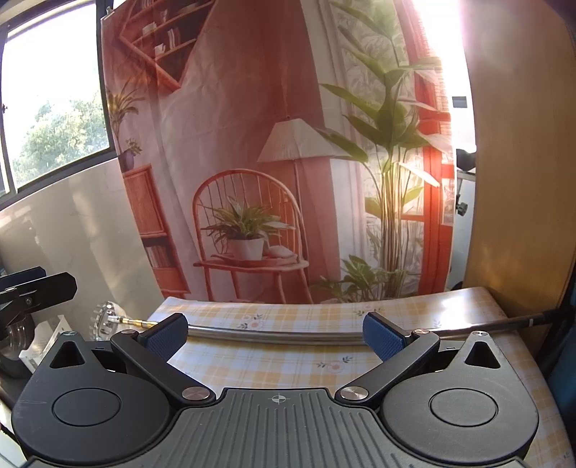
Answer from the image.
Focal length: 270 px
Between the surface at [121, 237] and the pole at [288, 336], the one that lies farther from the camera is the surface at [121, 237].
The camera sees the table at [288, 356] at a depth of 0.51 m.
The z-distance from the camera to the surface at [351, 96] is 0.64 m.
In this image, the depth of the surface at [265, 319] is roughly 0.64 m.
When the surface at [460, 138] and the surface at [430, 355] are compared by distance to the camera, the closer is the surface at [430, 355].
As far as I can tell, the surface at [208, 67] is 0.70 m from the camera.
Looking through the camera, the surface at [126, 360] is about 0.07 m away.
